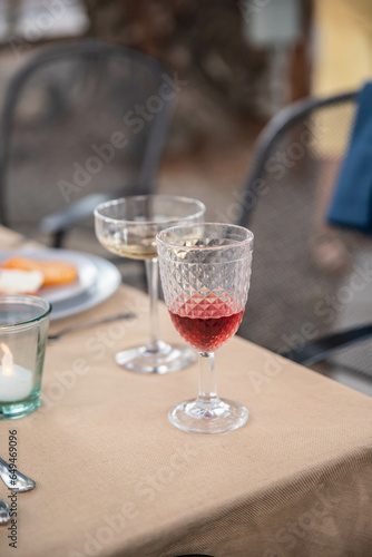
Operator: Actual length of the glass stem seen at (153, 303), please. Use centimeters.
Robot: My estimate is 8.8 centimeters.
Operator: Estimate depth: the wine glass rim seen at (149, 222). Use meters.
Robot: I'd estimate 1.024 meters.
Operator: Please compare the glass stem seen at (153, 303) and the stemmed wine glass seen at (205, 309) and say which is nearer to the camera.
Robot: The stemmed wine glass, by the look of it.
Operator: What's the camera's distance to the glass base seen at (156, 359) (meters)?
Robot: Approximately 1.049 meters.
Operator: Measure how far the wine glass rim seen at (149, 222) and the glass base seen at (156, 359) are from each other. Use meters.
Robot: My estimate is 0.130 meters.
